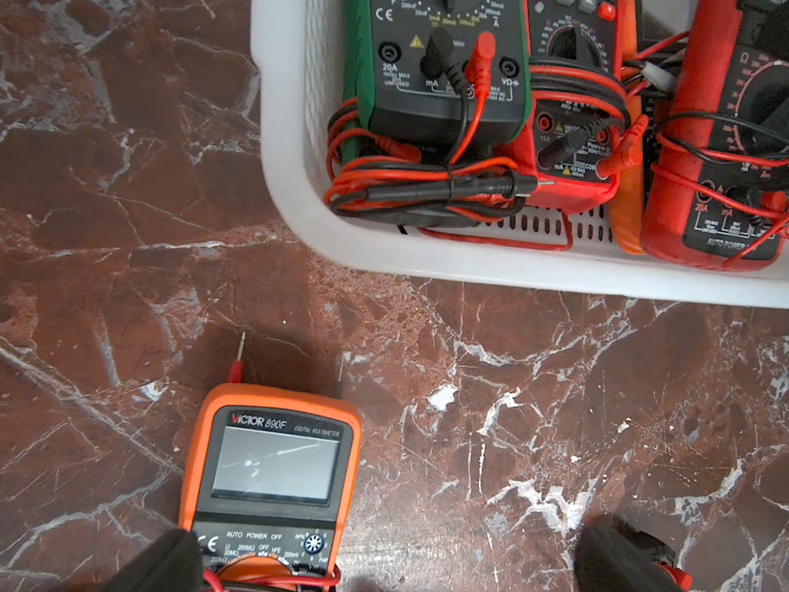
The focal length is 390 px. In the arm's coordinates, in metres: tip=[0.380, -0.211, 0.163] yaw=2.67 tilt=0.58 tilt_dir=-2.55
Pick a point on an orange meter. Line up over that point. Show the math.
Orange meter: pixel (274, 440)
Going straight down, the gripper lands at: (322, 439)
Offset right in the image ≈ -0.023 m
Offset up in the image ≈ 0.001 m
Image right, in the arm's axes = (cos(yaw), sin(yaw)) = (cos(2.67), sin(2.67)) = (-0.891, 0.454)
Image up, in the arm's axes = (-sin(yaw), cos(yaw)) = (-0.454, -0.891)
Move = offset right · image right + offset up · image up = -0.023 · (-0.891, 0.454) + 0.001 · (-0.454, -0.891) = (0.020, -0.011) m
Goal = tip + move = (0.380, -0.211) + (0.020, -0.011) = (0.400, -0.222) m
Length of the move = √(0.020² + (-0.011)²) = 0.023 m
Lined up before the move (within 0.02 m)? 0.023 ≥ 0.02, so no
